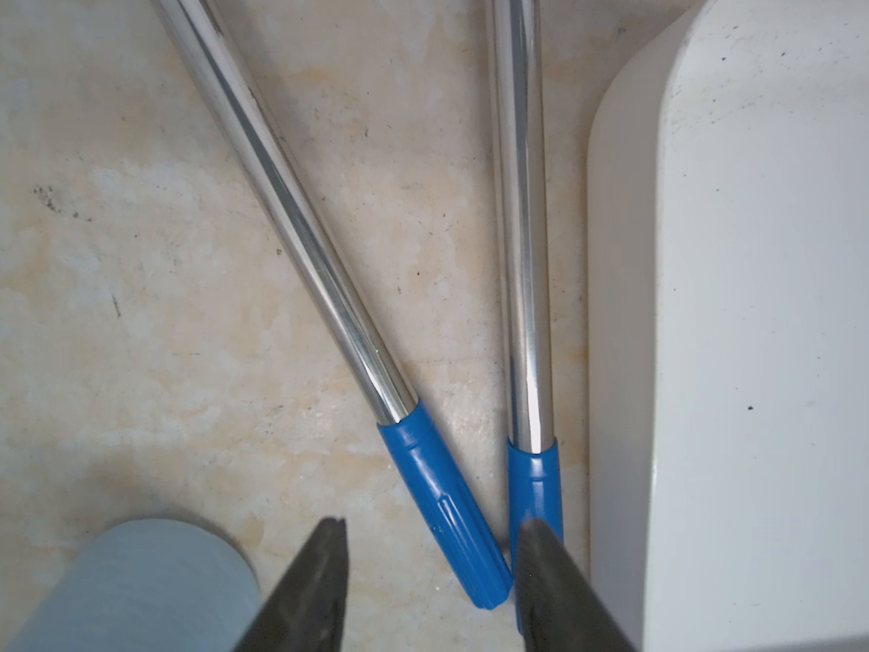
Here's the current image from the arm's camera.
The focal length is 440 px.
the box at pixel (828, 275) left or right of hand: Right
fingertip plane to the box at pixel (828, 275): 13 centimeters
